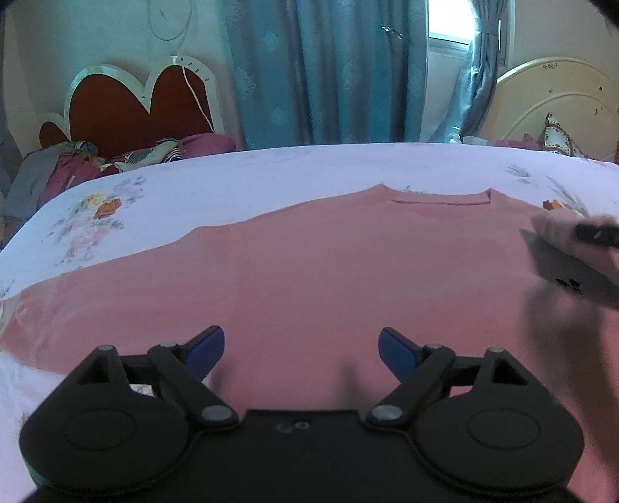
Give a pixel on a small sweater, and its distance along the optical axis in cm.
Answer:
(329, 271), 27.4 cm

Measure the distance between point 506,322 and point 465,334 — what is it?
48mm

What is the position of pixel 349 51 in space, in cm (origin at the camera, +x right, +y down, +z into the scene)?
(19.2, -87.2, 95.0)

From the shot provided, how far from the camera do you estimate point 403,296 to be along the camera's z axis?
0.244 metres

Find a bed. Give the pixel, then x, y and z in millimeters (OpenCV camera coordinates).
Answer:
(232,174), at (-114, -142, 446)

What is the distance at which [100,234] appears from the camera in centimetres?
37.0

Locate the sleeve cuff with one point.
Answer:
[553, 232]

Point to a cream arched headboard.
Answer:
(557, 101)

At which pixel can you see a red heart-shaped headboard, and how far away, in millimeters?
(128,105), 1139 millimeters

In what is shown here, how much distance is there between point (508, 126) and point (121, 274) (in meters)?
1.639

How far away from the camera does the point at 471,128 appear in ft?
3.504

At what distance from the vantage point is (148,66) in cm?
104.0

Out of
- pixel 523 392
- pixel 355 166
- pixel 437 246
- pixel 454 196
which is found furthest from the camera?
pixel 355 166

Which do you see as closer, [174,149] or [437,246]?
[437,246]

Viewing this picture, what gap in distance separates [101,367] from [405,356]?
12.0 centimetres

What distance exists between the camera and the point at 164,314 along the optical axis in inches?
9.83

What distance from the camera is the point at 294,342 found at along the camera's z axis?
0.728 ft

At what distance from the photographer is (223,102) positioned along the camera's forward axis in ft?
3.921

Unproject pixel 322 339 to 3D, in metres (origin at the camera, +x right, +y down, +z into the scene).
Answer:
(0.016, 0.061, 0.222)

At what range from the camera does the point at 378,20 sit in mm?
824

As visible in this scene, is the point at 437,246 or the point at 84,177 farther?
the point at 84,177

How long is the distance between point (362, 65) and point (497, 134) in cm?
76.6
